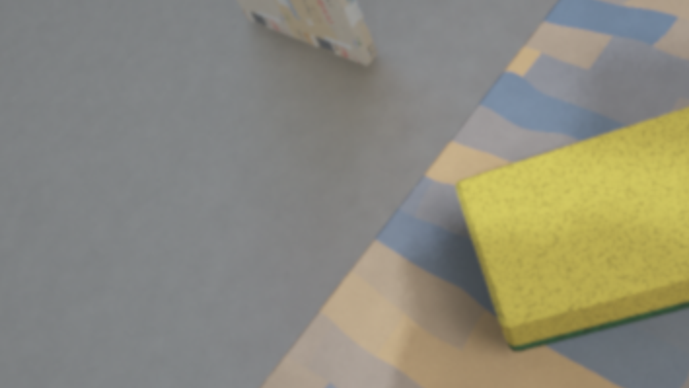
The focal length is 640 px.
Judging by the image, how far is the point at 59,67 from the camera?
6.885ft

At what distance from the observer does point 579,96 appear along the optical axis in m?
0.274

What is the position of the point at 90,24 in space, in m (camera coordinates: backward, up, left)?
(-2.174, 0.591, 0.886)

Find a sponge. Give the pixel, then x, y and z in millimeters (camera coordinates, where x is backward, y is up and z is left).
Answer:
(625, 229), at (-209, -11, -89)

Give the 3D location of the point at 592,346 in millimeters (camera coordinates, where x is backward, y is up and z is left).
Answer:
(-221, -51, -83)

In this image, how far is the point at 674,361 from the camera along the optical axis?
0.211 meters

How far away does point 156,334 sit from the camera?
141.9 cm

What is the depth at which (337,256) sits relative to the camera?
1.375 meters

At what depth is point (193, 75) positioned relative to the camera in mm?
1847

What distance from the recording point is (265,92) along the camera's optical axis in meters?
1.710

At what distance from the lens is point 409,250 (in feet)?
0.857
